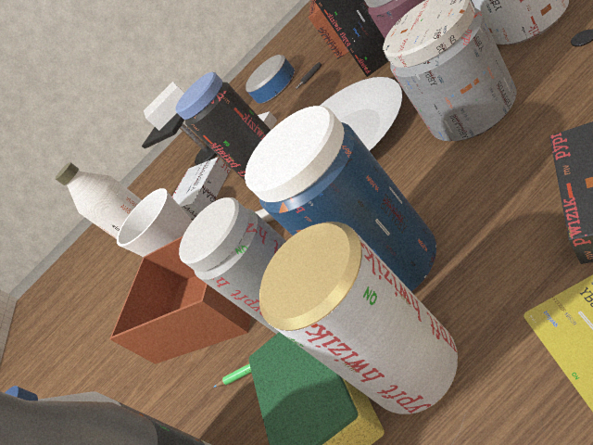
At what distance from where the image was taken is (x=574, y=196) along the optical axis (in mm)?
274

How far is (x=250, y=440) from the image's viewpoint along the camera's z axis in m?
0.351

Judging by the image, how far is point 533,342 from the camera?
0.265 m

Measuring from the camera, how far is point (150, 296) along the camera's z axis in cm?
52.5

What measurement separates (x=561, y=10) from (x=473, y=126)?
0.148 meters

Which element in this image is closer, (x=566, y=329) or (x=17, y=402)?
(x=17, y=402)

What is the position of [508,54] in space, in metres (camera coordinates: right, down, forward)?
(0.204, -0.162, 0.441)

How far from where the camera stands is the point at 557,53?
39.9 centimetres

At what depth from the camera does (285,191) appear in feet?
0.895

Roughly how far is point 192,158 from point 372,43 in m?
0.402

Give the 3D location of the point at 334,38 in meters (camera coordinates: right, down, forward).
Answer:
(0.055, -0.268, 0.667)

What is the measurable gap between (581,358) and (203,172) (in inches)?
21.15

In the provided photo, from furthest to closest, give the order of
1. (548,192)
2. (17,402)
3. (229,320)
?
(229,320), (548,192), (17,402)

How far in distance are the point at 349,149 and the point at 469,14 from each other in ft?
0.527

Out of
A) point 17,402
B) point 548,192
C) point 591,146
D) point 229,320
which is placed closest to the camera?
point 17,402

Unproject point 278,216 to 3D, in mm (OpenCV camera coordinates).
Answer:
(-12, -4, 293)

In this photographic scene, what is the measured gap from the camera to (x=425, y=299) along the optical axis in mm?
329

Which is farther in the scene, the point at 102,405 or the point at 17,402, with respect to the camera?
the point at 102,405

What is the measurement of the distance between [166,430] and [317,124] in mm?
197

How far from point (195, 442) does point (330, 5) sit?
47.8cm

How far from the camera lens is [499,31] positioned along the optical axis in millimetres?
435

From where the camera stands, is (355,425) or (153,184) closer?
(355,425)

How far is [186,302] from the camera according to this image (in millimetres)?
530
